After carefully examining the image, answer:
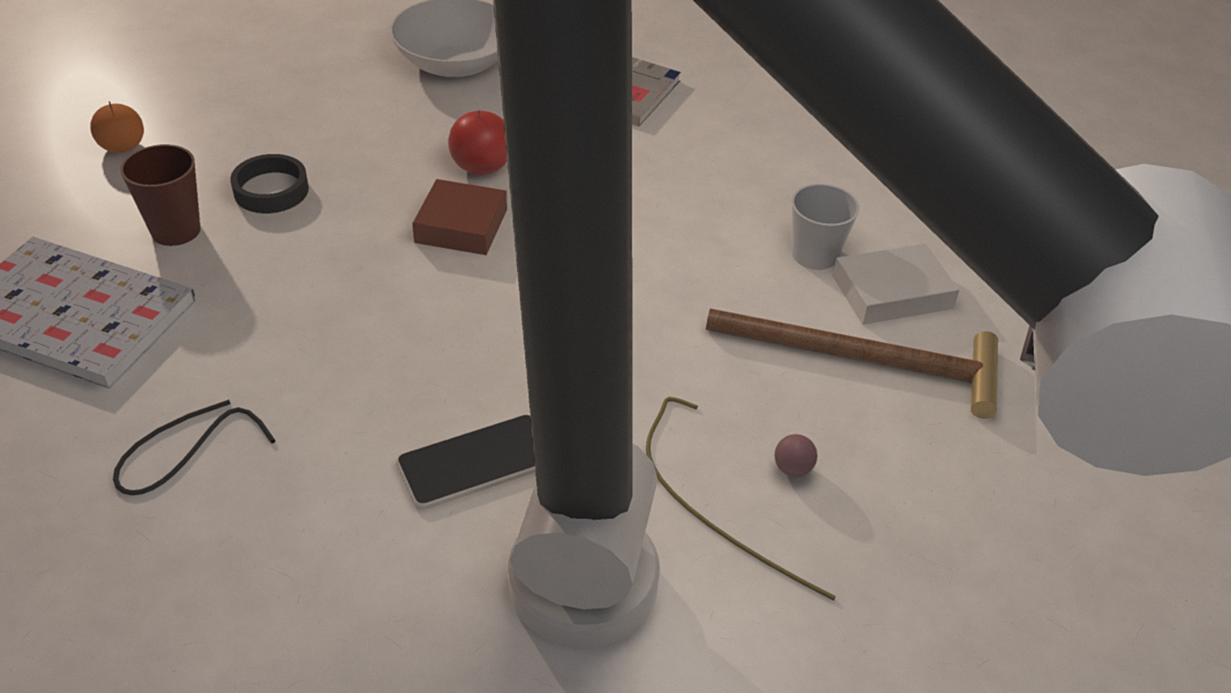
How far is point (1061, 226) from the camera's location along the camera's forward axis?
21.44 inches

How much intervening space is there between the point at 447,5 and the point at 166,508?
91.9 cm

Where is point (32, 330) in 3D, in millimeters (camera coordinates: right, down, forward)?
(-623, -17, 1267)

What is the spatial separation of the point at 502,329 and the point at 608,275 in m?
0.554

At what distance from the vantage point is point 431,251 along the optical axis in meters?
1.417

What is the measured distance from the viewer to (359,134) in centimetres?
158.0

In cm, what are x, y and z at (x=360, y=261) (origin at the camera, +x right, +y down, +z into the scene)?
(-30.1, -10.0, 139.8)

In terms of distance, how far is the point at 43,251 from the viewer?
1357 mm

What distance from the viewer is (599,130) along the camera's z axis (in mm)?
707

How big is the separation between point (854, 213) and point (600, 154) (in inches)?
28.98

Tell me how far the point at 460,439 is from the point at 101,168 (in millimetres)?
665

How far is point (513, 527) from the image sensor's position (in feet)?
3.720

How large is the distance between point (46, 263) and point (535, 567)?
735 mm

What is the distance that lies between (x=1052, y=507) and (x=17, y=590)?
0.980 metres

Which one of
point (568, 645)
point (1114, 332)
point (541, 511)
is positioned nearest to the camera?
point (1114, 332)

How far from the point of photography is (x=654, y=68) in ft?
5.585

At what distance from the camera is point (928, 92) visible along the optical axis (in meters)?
0.546

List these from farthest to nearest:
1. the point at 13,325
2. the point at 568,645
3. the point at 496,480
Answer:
the point at 13,325
the point at 496,480
the point at 568,645

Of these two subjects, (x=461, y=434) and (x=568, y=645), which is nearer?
(x=568, y=645)

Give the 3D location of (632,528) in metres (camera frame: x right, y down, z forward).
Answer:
(0.014, 0.151, 0.982)

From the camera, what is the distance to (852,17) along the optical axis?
547mm

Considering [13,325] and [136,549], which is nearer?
[136,549]

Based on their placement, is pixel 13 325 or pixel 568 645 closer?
pixel 568 645
